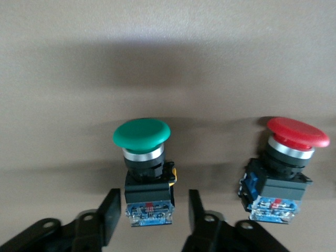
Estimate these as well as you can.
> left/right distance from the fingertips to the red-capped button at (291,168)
right: 97 millimetres
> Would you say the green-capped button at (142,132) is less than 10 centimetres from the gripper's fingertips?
yes
